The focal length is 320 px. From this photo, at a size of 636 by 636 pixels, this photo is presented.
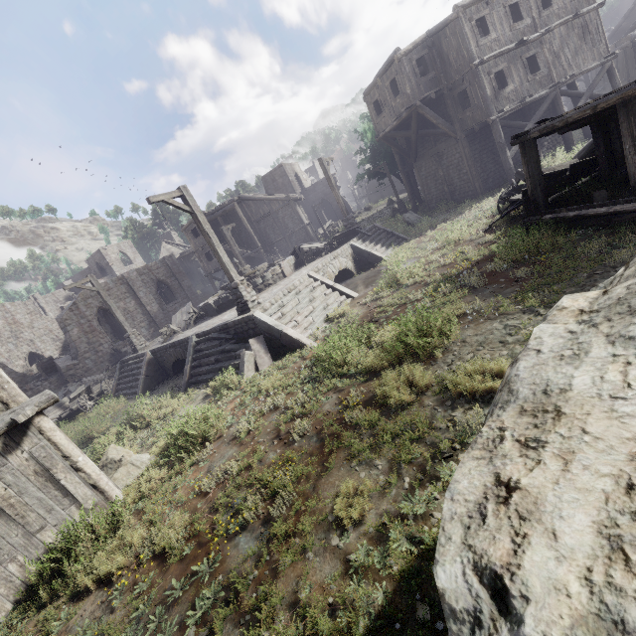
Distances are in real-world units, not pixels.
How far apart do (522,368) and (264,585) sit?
11.3 feet

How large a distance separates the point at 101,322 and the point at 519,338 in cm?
4871

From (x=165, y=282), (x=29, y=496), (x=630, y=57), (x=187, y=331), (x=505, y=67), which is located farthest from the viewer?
(x=165, y=282)

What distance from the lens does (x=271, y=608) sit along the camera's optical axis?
10.7ft

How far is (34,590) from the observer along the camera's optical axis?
526 centimetres

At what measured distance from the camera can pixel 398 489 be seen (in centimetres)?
387

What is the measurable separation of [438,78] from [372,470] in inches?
890

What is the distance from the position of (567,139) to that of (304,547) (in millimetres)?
25105

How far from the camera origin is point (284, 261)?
1664 cm

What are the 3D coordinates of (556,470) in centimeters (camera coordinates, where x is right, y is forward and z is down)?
(104, 138, 66)

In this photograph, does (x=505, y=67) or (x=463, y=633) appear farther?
(x=505, y=67)

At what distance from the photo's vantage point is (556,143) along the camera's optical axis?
70.0ft

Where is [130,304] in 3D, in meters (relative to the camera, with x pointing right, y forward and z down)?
(-19.31, 32.78, -1.38)

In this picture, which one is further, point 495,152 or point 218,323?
point 495,152

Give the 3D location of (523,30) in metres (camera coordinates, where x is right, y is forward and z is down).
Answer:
(11.22, 17.39, -15.73)

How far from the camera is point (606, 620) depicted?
2.92 ft

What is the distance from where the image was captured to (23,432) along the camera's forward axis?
19.0ft

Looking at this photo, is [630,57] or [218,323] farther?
[630,57]

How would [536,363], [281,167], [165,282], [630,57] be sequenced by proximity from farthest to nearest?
1. [281,167]
2. [165,282]
3. [630,57]
4. [536,363]

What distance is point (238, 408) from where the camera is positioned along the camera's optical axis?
8.20 meters

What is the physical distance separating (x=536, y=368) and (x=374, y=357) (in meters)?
4.69

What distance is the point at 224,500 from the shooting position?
517 centimetres

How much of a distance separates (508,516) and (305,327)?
9684mm
